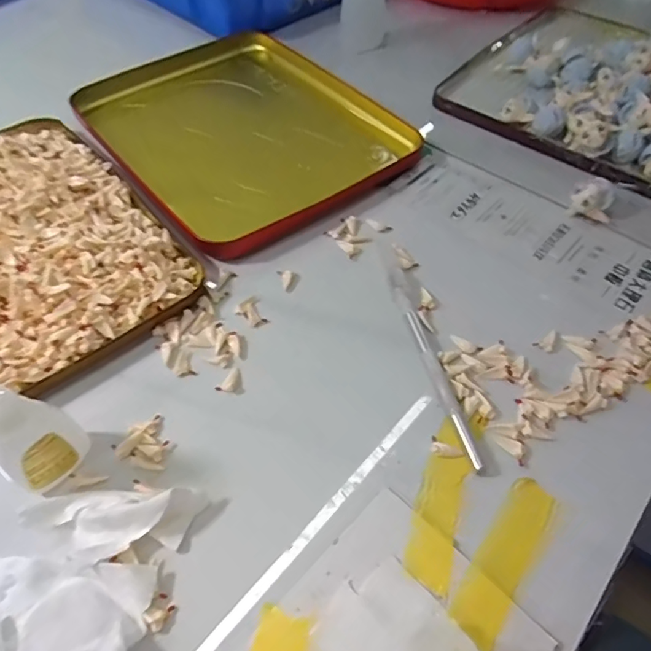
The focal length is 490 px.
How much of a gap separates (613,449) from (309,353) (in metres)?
0.16

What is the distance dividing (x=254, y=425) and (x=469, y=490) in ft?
0.36

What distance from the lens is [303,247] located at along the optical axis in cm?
33.0

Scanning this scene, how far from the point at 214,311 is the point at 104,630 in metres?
0.17

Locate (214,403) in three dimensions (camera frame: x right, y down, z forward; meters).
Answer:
(-0.059, 0.041, 0.261)

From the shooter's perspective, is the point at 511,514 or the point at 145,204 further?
the point at 145,204

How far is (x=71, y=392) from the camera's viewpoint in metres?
0.26

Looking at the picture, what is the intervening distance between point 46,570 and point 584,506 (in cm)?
24.2

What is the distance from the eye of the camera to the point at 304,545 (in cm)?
21.8

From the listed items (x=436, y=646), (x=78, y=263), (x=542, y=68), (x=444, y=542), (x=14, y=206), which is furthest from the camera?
(x=542, y=68)

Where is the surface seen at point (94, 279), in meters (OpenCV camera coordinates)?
(-0.134, -0.027, 0.285)

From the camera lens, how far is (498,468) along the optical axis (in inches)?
9.41

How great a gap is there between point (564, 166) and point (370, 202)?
15.9 cm

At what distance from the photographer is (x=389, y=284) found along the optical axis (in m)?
0.30

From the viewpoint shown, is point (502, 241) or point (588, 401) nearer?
point (588, 401)

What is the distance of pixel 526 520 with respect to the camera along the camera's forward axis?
22.6 cm

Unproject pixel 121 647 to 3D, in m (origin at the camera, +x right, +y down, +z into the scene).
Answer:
(-0.076, 0.120, 0.183)

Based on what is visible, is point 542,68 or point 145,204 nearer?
point 145,204

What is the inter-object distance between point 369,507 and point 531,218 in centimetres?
23.3

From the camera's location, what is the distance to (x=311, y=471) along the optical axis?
24.1 cm

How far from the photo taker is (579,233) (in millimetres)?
337

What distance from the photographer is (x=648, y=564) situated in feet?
2.81

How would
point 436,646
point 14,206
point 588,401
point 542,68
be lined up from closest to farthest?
point 436,646, point 588,401, point 14,206, point 542,68
